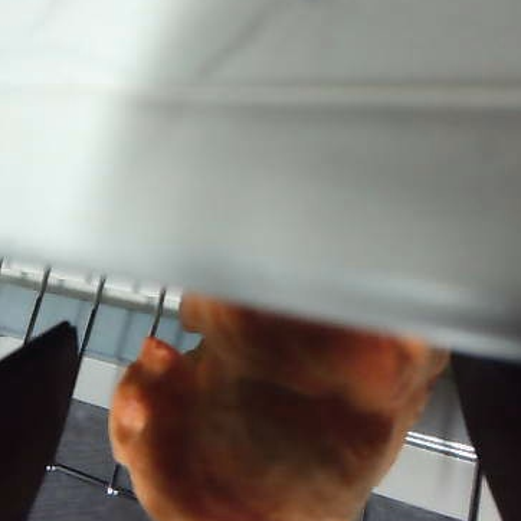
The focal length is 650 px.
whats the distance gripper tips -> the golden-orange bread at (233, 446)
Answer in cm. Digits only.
2.1
